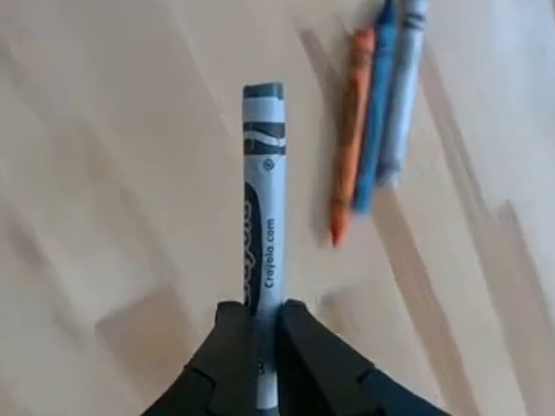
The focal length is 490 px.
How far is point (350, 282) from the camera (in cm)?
23.3
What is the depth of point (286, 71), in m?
0.200
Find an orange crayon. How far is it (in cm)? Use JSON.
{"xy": [364, 35], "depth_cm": 19.6}
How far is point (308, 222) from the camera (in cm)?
22.0
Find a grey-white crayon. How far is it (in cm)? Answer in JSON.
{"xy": [263, 113], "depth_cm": 9.1}
